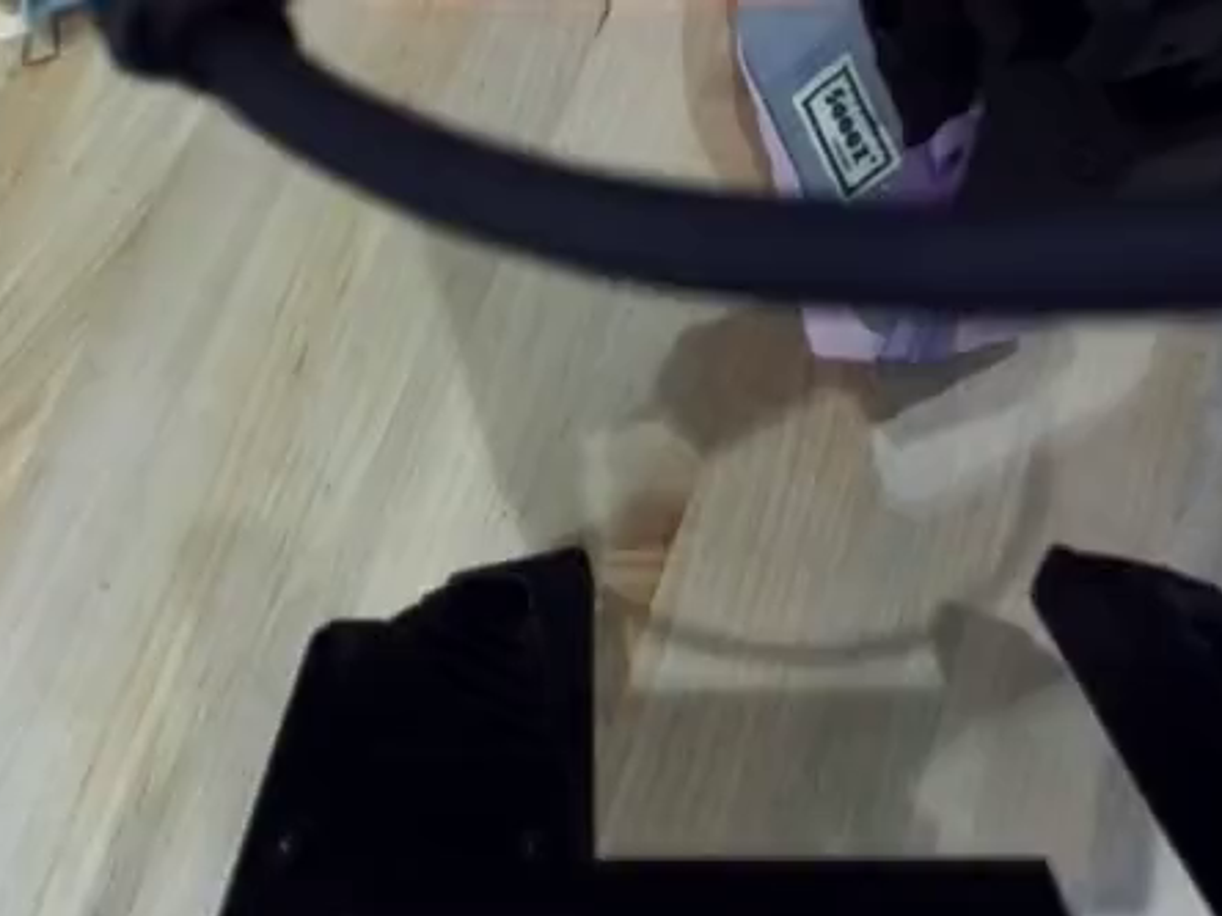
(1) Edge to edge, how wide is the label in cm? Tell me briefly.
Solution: Probably around 1.8 centimeters.
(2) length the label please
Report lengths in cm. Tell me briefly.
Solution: Probably 3.6 centimeters.
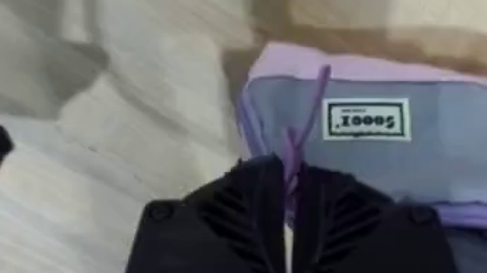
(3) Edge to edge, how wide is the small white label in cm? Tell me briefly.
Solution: Probably around 1.8 centimeters.
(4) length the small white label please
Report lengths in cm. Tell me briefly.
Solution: Probably 3.9 centimeters.
